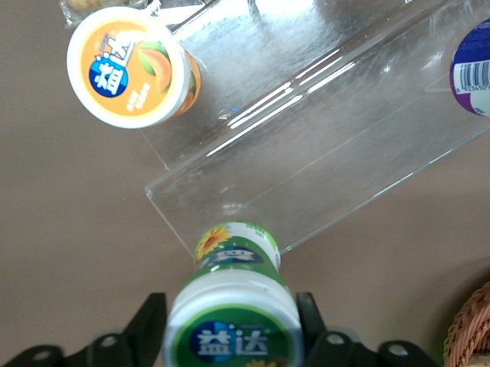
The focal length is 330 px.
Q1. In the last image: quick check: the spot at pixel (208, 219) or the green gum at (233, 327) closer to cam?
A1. Of the spot at pixel (208, 219) and the green gum at (233, 327), the one in front from the camera's view is the green gum at (233, 327).

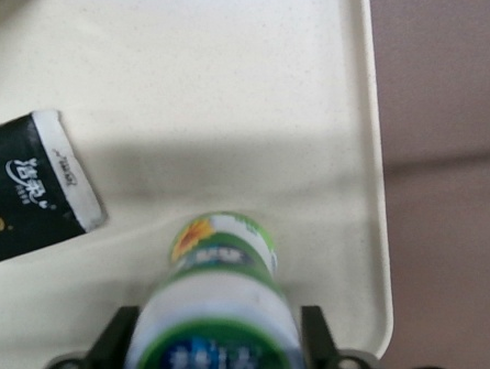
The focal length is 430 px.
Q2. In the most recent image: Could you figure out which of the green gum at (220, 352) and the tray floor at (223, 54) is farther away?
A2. In terms of distance to the camera, between the green gum at (220, 352) and the tray floor at (223, 54) the larger belongs to the tray floor.

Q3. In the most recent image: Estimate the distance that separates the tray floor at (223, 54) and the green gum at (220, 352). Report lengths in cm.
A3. In the real scene, the tray floor at (223, 54) and the green gum at (220, 352) are separated by 12.1 centimeters, point to point.

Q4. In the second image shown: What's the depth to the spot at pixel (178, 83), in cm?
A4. The z-distance from the camera to the spot at pixel (178, 83) is 18.6 centimeters.

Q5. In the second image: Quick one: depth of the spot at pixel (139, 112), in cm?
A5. The range from the camera to the spot at pixel (139, 112) is 19.0 centimeters.

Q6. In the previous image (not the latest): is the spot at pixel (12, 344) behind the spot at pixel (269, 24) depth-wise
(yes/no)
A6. yes

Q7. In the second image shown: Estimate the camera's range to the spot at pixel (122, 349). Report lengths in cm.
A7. The camera is separated from the spot at pixel (122, 349) by 12.9 centimeters.

